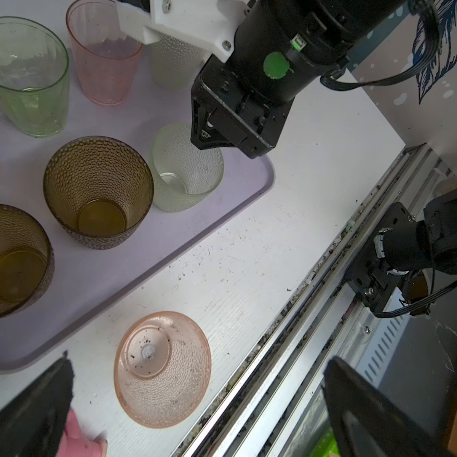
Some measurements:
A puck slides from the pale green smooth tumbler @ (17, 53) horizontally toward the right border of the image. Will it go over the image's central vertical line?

yes

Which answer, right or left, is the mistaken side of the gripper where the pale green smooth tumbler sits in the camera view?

right

